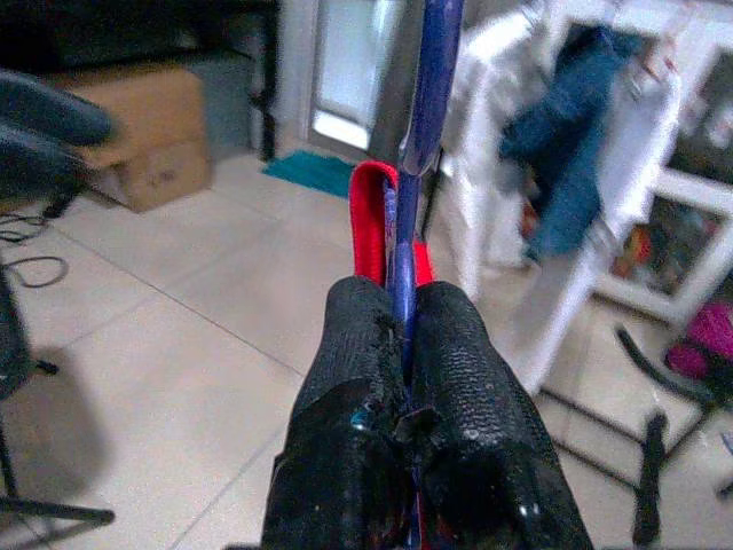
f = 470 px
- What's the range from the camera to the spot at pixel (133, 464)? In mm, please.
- 877 millimetres
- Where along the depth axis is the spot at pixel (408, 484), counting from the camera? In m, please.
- 0.061 metres
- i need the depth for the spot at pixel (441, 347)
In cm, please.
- 7.1 centimetres
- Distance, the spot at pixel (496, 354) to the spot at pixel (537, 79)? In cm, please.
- 85.0 centimetres
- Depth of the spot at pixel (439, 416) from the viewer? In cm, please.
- 6.1 centimetres
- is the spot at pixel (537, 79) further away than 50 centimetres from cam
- Yep
